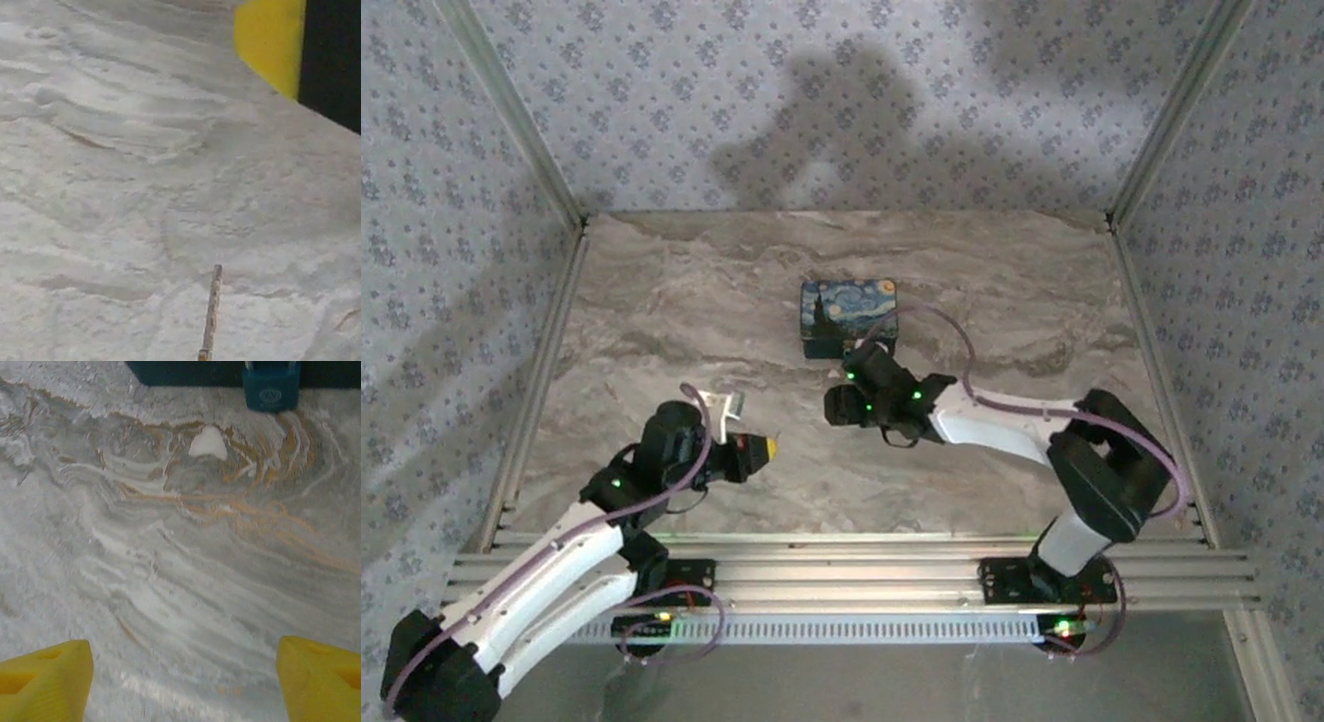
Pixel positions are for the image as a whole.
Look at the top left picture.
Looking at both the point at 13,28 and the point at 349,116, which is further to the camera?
the point at 13,28

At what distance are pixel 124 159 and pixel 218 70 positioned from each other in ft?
0.26

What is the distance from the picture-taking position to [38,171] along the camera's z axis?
0.658ft

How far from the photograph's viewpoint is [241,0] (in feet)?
1.00

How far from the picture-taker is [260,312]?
0.839 ft

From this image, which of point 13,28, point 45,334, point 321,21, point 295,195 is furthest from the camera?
point 295,195

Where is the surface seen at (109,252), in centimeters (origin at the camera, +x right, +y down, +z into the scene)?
(-2.7, 2.7, 21.2)

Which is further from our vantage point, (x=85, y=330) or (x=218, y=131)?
(x=218, y=131)

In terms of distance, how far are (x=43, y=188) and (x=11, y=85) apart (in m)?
0.04

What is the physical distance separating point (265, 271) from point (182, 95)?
0.09 metres

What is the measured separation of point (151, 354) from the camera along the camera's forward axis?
0.695 feet

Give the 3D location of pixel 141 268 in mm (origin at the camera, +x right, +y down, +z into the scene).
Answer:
(-15, 34, 219)

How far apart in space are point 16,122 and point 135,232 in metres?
0.06

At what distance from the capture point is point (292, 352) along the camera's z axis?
0.26m

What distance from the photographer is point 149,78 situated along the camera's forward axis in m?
0.25

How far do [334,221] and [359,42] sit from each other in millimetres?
192

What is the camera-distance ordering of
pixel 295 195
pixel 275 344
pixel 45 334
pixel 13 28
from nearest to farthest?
pixel 45 334 → pixel 13 28 → pixel 275 344 → pixel 295 195

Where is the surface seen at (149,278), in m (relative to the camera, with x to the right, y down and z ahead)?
(-0.012, 0.039, 0.221)

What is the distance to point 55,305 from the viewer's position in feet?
0.63

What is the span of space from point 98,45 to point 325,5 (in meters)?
0.12

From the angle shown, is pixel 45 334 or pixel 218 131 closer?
pixel 45 334

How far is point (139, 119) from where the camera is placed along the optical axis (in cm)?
23.8

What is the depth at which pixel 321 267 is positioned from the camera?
293mm
